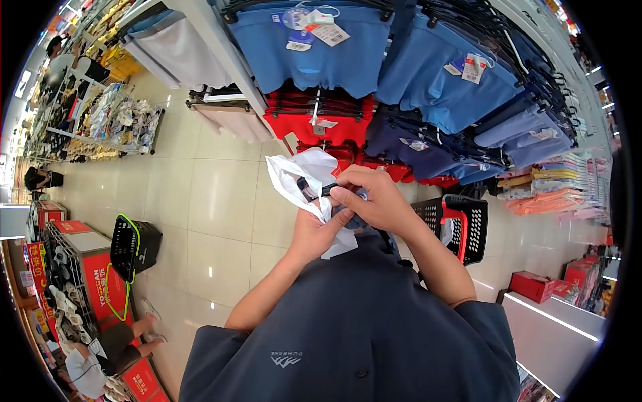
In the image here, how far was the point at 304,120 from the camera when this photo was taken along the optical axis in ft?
2.081

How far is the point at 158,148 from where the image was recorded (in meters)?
1.488

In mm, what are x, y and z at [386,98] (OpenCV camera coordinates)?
(210, -284, 502)

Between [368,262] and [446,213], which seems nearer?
[368,262]

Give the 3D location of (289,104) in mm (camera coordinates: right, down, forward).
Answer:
(-71, -298, 600)

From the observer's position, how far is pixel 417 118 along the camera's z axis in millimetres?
575

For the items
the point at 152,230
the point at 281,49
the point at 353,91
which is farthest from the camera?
the point at 152,230

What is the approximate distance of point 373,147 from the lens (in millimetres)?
858

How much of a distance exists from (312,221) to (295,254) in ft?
0.195

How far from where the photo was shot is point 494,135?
1.501ft

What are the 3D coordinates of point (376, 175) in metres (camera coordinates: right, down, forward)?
(0.089, -0.033, 0.272)

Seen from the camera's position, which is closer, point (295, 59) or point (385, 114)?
point (295, 59)

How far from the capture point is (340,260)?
1.219 feet

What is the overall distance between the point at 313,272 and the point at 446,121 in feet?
1.835

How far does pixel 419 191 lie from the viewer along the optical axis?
138.6cm

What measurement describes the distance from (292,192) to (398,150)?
23.52 inches

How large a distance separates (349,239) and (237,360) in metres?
0.282

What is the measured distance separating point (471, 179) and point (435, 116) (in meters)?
0.609

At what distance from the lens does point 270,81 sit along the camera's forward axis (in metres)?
0.453

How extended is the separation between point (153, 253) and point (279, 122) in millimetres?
1650

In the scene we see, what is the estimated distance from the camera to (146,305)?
1.361 meters

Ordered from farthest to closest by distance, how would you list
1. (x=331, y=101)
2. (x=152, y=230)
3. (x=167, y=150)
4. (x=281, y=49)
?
(x=167, y=150)
(x=152, y=230)
(x=331, y=101)
(x=281, y=49)

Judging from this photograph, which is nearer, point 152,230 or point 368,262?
point 368,262
